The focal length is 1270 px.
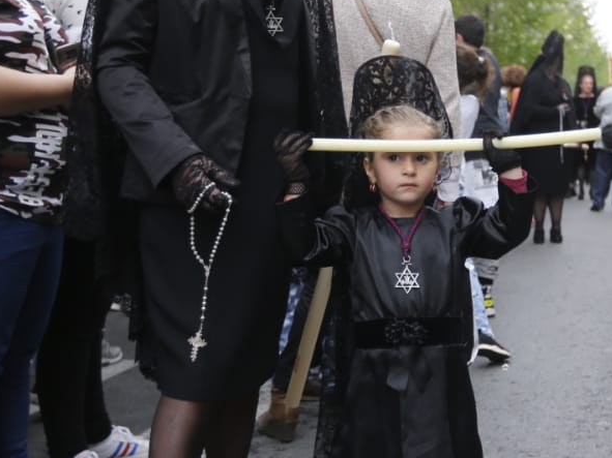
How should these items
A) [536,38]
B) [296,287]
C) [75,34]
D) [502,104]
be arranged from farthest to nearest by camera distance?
1. [536,38]
2. [502,104]
3. [296,287]
4. [75,34]

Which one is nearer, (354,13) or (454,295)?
(454,295)

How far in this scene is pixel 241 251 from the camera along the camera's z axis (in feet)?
10.4

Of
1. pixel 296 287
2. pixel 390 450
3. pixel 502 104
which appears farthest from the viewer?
pixel 502 104

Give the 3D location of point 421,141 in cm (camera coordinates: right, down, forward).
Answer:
(27, -20, 289)

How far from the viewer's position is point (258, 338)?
323 centimetres

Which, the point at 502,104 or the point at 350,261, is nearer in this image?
the point at 350,261

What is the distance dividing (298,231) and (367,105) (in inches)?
17.6

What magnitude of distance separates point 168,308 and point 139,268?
189 millimetres

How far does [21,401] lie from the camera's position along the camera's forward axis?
398cm

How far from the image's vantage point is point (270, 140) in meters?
3.21

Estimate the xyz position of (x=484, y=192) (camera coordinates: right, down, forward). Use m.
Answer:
(0.91, -0.18, 6.43)

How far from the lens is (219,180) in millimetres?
2947

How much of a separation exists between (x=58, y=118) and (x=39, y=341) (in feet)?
2.50

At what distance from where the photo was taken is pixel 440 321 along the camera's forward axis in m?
3.18

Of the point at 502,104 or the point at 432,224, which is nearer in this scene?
the point at 432,224

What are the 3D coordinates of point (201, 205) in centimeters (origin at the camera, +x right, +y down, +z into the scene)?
(-23, -5, 290)

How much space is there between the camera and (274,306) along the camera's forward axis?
3.27 metres

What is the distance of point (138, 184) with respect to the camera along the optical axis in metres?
3.14

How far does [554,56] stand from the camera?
9.01 m

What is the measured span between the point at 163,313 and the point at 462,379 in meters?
0.76

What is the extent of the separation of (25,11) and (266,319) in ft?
3.87

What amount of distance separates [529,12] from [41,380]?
25.6 meters
